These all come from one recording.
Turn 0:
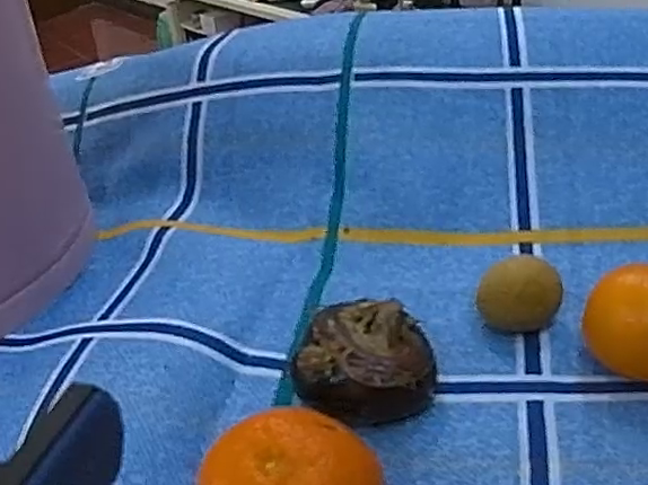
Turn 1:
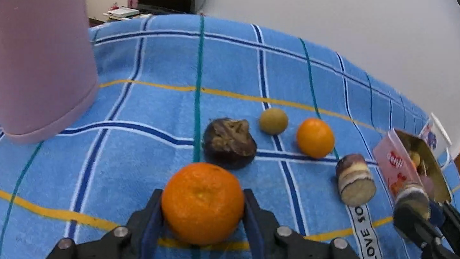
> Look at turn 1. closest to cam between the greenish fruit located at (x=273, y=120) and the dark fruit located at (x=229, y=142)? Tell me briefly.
It's the dark fruit.
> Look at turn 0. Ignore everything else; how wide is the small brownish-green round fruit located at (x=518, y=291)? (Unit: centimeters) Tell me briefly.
3.1 centimeters or so.
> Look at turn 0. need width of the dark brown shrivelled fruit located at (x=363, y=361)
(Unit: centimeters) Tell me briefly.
Probably around 4.4 centimeters.
